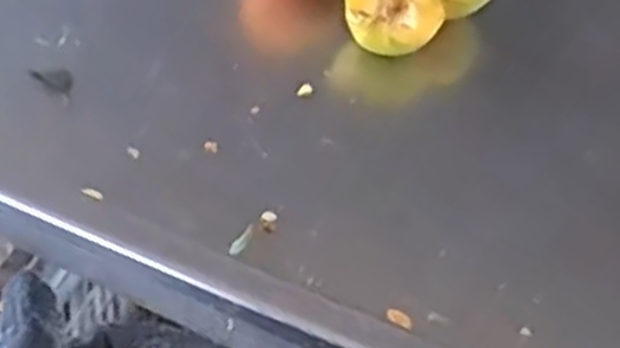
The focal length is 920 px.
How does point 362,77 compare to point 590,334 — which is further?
point 362,77

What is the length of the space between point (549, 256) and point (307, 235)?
128 millimetres

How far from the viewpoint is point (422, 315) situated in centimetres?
45.7

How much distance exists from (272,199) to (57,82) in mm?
153

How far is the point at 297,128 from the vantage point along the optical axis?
54.4 cm

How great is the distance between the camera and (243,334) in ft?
1.516

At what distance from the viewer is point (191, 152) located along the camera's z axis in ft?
1.697

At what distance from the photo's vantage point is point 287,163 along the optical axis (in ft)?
1.718

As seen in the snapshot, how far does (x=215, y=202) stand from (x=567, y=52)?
0.843 feet

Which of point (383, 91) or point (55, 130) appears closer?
point (55, 130)

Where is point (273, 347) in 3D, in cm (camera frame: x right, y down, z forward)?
(-1.8, 8.7, 45.7)

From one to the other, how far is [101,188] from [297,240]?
10.8cm

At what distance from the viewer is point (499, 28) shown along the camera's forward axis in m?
0.617

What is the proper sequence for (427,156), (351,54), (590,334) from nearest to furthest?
1. (590,334)
2. (427,156)
3. (351,54)

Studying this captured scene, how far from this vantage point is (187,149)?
1.697 ft

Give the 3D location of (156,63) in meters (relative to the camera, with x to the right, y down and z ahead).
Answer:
(-0.095, -0.069, 0.565)

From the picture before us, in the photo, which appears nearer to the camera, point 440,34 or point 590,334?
point 590,334

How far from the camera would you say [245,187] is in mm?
504

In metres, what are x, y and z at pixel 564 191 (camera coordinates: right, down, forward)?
(0.141, 0.010, 0.534)

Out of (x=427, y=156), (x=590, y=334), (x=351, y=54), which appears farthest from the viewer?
(x=351, y=54)

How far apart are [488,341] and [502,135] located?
15.5cm

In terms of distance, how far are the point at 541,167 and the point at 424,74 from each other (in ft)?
0.323

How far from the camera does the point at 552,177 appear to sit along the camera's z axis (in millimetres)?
540
